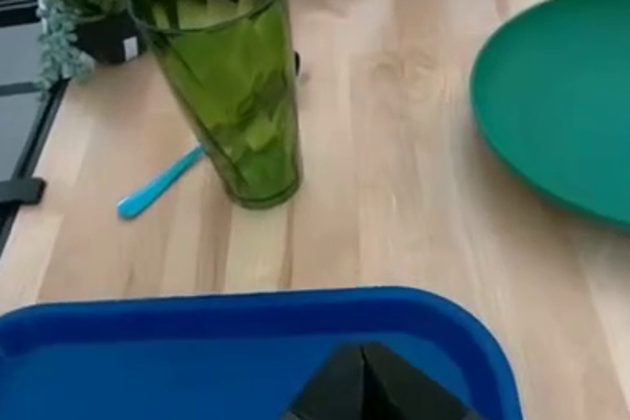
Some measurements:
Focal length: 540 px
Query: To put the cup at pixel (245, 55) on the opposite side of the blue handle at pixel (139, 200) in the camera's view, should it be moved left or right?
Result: left
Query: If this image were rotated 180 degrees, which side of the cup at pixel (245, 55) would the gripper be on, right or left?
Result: left
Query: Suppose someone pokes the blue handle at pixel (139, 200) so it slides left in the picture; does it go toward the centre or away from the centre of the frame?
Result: away from the centre
